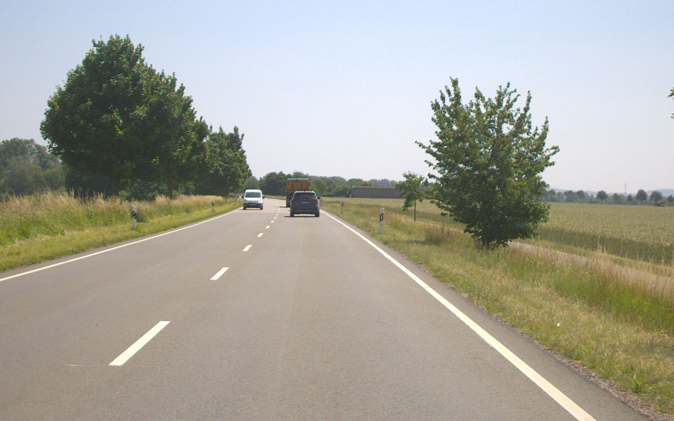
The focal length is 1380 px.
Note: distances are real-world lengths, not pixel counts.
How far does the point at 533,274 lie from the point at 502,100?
19030 millimetres

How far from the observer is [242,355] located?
13130 millimetres

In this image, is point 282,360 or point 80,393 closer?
point 80,393

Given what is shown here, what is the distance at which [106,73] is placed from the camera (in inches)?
2537

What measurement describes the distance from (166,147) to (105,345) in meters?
51.1

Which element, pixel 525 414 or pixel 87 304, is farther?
pixel 87 304

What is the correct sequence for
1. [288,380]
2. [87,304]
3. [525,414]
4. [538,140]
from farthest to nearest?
[538,140]
[87,304]
[288,380]
[525,414]

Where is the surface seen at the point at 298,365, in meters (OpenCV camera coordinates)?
(-0.35, 1.38, 12.38)

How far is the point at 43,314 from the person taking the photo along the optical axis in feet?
56.3

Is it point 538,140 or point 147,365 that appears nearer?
point 147,365

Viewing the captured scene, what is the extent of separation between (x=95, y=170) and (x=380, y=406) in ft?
184

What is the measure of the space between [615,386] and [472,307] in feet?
23.8

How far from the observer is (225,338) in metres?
14.6

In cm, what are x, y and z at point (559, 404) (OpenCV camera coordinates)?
(165, 142, 1019)

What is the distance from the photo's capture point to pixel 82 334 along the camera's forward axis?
48.7 feet

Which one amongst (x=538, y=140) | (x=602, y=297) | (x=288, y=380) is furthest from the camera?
(x=538, y=140)

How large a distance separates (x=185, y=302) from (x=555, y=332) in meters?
5.67

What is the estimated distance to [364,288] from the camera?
22179 millimetres

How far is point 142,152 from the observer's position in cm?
6379

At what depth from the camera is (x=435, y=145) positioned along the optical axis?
45.5 metres

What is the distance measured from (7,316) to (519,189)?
28.7m

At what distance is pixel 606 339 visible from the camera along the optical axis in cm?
1513

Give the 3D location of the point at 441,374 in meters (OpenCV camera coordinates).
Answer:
(0.89, 1.40, 11.85)
